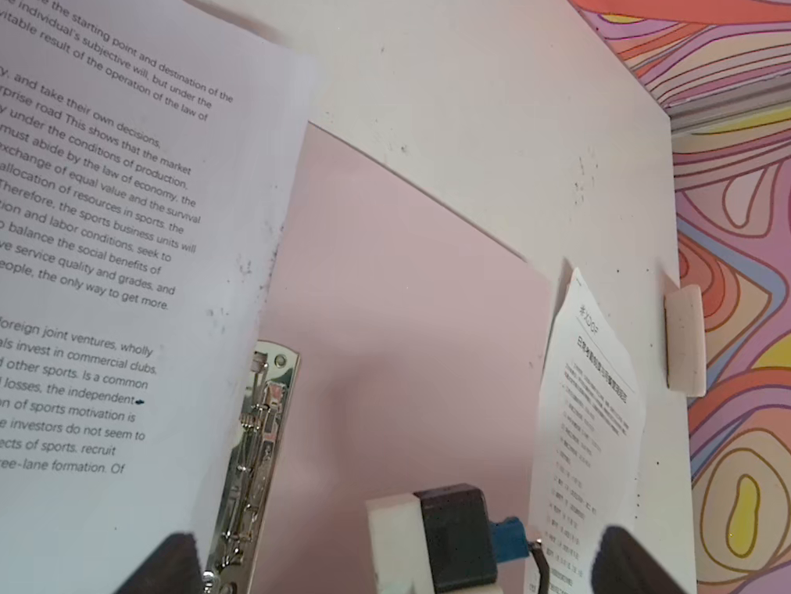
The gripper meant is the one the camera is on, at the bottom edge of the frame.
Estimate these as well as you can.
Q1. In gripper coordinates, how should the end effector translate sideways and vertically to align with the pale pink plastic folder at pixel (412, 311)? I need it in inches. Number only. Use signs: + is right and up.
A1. (+0.7, -2.9)

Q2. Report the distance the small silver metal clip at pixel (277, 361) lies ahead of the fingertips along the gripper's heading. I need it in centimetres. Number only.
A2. 13.5

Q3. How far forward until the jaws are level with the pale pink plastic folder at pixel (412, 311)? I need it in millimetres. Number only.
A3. 204

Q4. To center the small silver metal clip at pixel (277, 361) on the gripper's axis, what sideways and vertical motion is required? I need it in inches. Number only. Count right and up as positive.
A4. (-1.9, -2.2)

